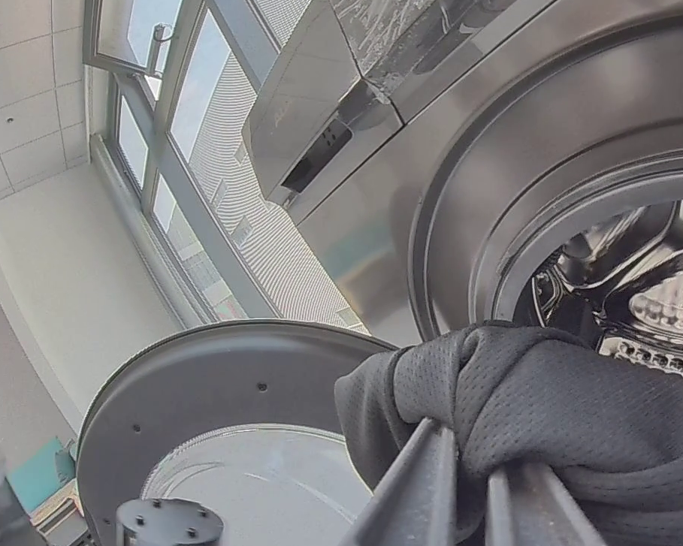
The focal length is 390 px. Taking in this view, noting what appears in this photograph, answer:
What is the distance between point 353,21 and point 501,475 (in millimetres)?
250

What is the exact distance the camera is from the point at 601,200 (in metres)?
0.170

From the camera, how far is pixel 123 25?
231.4 centimetres

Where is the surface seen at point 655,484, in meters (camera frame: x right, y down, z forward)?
(0.056, 0.044, 0.055)

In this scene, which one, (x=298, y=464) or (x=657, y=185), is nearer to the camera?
(x=657, y=185)

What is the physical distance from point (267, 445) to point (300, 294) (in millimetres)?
1880

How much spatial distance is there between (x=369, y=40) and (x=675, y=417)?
23.7 centimetres

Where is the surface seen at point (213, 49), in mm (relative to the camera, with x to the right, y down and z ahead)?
(-680, -1038, 1737)

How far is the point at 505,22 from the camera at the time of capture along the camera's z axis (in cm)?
15.2

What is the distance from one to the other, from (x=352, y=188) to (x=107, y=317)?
143.82 inches

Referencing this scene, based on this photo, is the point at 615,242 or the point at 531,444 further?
the point at 615,242

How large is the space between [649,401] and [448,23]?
0.193m

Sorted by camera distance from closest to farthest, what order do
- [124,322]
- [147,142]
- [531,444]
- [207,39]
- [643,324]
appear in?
[531,444]
[643,324]
[207,39]
[147,142]
[124,322]

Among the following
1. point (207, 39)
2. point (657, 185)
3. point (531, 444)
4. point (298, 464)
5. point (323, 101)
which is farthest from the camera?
point (207, 39)

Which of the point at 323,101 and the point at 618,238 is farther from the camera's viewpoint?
the point at 618,238

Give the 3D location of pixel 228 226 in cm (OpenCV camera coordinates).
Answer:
(-74.0, -28.7, 259.5)

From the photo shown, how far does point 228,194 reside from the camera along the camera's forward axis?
2352 mm

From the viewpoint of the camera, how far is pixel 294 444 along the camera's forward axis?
0.333 metres

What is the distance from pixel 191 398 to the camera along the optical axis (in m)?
0.334

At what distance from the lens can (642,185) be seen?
0.149 metres

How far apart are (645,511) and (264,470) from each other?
31.8 centimetres

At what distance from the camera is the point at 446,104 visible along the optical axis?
0.672 feet

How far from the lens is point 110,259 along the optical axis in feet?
11.367
